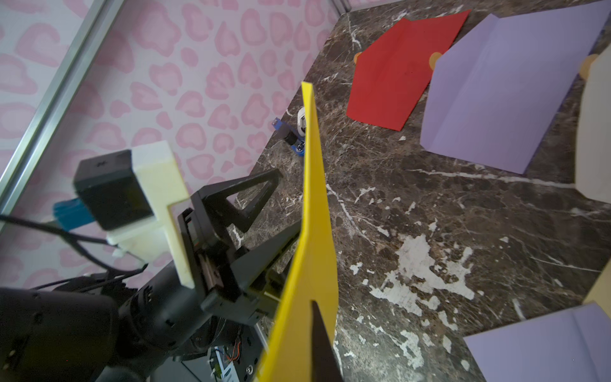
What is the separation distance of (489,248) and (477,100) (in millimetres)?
197

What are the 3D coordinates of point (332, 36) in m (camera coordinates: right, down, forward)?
(0.083, -0.407, 0.603)

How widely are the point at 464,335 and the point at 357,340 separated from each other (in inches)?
5.11

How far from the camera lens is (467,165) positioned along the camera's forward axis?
289 millimetres

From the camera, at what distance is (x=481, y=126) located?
0.293 m

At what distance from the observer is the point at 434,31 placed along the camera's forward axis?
0.392 metres

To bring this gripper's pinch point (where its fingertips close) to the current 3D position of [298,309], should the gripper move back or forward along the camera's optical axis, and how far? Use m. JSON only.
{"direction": "back", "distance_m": 0.022}

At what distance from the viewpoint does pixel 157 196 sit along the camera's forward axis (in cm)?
11.9

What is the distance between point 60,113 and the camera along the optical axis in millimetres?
385

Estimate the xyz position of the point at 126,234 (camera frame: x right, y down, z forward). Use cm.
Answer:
(-9.9, 2.2, 11.9)

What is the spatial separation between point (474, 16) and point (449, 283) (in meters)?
0.404

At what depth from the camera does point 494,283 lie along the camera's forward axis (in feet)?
0.769

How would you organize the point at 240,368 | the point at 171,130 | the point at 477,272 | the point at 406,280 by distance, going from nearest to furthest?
the point at 477,272
the point at 406,280
the point at 240,368
the point at 171,130

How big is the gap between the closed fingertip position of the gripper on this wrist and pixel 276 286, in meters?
0.070

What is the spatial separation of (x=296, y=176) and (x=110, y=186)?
401 mm

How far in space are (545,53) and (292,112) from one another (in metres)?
0.472

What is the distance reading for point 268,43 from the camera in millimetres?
571

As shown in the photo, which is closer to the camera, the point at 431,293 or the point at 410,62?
the point at 431,293

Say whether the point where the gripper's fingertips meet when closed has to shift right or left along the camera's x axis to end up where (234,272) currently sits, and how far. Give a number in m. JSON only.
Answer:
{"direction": "left", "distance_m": 0.047}

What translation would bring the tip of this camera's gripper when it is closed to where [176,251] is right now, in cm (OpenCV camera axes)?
(-8.1, -1.5, 4.1)

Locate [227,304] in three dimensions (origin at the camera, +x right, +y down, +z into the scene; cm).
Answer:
(-5.1, 7.1, 14.5)

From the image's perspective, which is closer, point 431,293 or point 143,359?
point 143,359

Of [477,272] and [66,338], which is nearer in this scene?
[66,338]

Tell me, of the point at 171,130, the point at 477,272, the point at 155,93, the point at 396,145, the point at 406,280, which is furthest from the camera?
the point at 171,130

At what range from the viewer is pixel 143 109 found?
18.92 inches

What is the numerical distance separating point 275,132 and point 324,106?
0.558 ft

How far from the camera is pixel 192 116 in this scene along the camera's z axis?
0.541m
